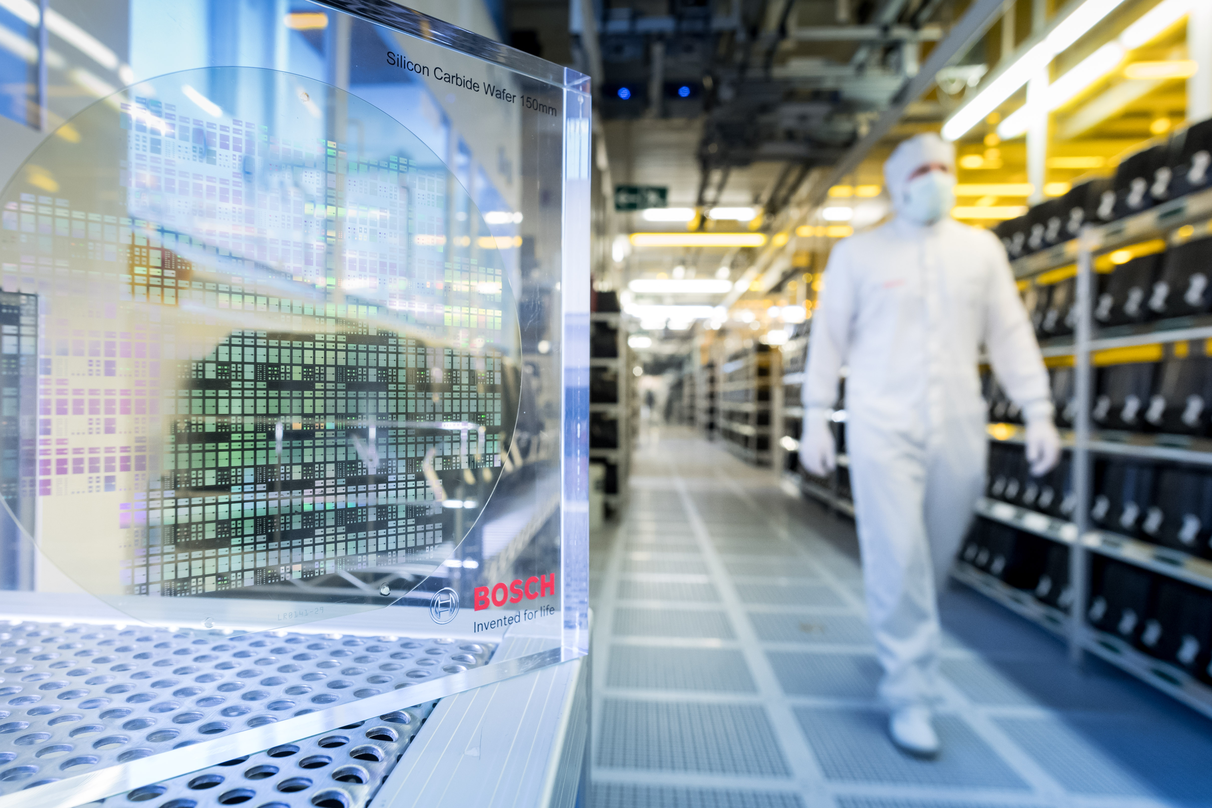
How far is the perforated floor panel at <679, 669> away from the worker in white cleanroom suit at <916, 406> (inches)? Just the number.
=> 47.9
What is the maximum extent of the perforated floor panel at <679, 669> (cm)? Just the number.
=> 50.2
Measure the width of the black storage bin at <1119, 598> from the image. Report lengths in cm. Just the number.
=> 26.7
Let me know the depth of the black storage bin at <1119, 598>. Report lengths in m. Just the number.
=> 2.495
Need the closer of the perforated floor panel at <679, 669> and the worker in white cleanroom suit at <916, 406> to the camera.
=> worker in white cleanroom suit
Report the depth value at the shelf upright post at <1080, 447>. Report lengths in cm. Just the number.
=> 269.5
